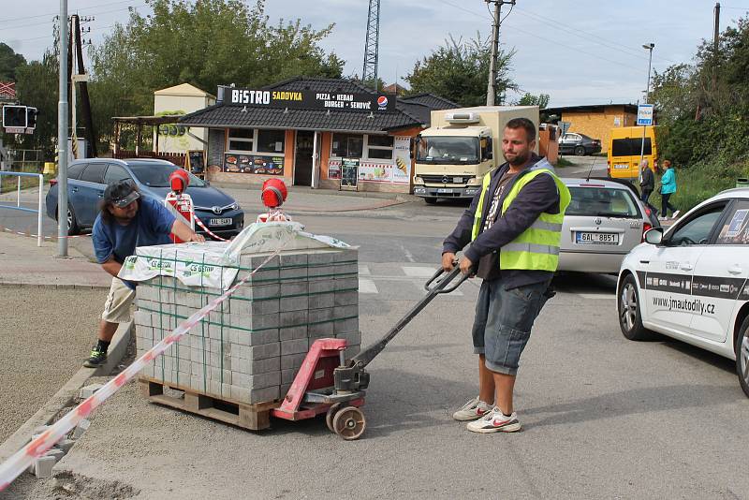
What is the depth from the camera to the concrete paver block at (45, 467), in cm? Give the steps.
Edges: (33, 463), (55, 463)
Real size across the line of sight: about 12.6 cm
Size in pixels = 55 - 33 = 22 px
Focal length: about 870 px
Depth = focal length * real size / size in pixels = 870 * 12.6 / 22 = 498.3 cm
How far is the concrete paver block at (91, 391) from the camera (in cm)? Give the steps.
Edges: (79, 398), (100, 384)
Real size across the line of sight: about 18.3 cm
Size in pixels = sqrt((100 - 79)^2 + (398 - 384)^2) = 25 px
Depth = focal length * real size / size in pixels = 870 * 18.3 / 25 = 636.8 cm
